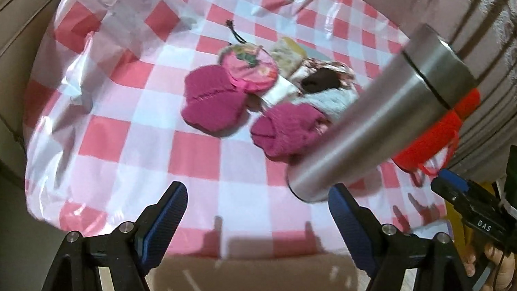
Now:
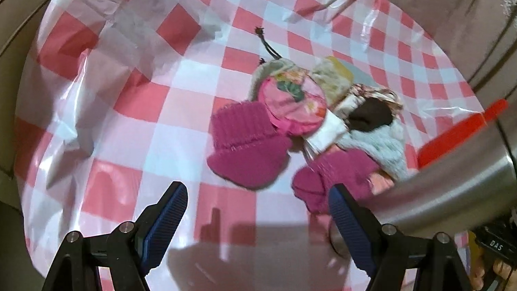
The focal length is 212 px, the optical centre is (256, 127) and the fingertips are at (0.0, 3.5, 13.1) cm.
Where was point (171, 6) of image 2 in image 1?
[156, 2]
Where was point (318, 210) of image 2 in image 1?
[273, 153]
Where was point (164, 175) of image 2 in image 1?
[148, 124]
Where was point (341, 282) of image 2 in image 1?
[302, 225]
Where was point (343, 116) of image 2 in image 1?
[297, 84]
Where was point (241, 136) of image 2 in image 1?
[206, 89]
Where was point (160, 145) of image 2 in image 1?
[145, 104]
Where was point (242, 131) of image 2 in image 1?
[207, 86]
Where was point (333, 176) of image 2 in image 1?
[281, 118]
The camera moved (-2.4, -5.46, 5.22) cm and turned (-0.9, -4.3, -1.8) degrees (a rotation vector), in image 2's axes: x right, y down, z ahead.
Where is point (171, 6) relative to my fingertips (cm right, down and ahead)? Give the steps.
In image 1: (156, 2)
Lens distortion: too large to triangulate
Estimated depth ≈ 22.5 cm
Right of the camera ≈ -11.0 cm
Down from the camera ≈ -15.6 cm
Offset = (right, down, depth) − fingertips = (-11.0, -15.6, 22.5) − (0.0, 3.5, 13.1) = (-11.0, -19.1, 9.4) cm
If I closed now, would that point be between the fingertips? no
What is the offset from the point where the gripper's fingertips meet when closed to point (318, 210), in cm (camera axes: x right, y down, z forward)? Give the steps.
In image 1: (273, 153)
Lens distortion: too large to triangulate
Estimated depth ≈ 19.2 cm
Right of the camera ≈ 6.1 cm
Down from the camera ≈ 8.2 cm
Offset = (right, down, depth) − fingertips = (6.1, 8.2, 19.2) − (0.0, 3.5, 13.1) = (6.1, 4.7, 6.1) cm
If I closed now, would that point be between the fingertips? no
